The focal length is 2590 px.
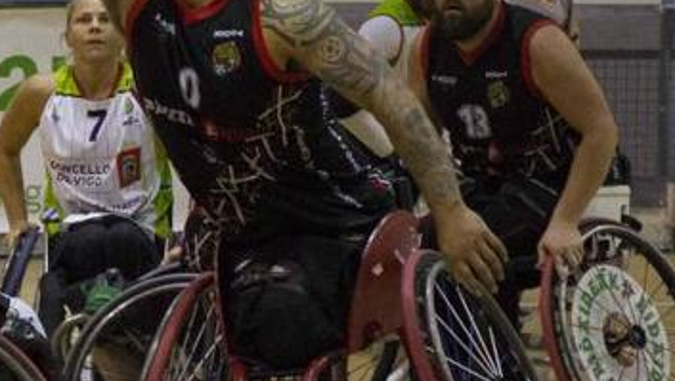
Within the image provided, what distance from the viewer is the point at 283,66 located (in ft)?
20.4

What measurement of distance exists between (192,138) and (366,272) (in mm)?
536

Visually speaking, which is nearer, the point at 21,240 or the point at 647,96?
the point at 21,240

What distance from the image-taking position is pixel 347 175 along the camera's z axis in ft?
21.3

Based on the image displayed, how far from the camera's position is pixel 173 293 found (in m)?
7.30

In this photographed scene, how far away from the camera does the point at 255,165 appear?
6.37 metres

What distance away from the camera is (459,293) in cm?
694

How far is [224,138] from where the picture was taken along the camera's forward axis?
20.7ft

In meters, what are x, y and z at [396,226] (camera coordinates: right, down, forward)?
(0.14, 0.09, 6.40)

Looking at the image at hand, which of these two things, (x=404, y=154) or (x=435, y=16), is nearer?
(x=404, y=154)

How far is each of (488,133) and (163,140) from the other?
2570 mm

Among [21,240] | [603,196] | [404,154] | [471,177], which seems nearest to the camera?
[404,154]

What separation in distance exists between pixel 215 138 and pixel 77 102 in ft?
9.25

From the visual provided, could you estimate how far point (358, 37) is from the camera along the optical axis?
6.23 metres

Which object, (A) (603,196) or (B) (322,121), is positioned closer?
(B) (322,121)

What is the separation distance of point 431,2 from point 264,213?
157 inches

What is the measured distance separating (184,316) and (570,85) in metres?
2.61

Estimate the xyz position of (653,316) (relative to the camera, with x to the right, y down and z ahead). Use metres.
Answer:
(1.08, 0.43, 9.00)

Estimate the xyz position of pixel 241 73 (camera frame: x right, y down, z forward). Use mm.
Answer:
(-228, -279, 6207)

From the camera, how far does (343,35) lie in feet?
20.3

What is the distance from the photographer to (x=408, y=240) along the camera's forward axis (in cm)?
640

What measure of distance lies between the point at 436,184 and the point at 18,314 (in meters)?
1.07

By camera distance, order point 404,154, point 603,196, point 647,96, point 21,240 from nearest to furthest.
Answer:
1. point 404,154
2. point 21,240
3. point 603,196
4. point 647,96
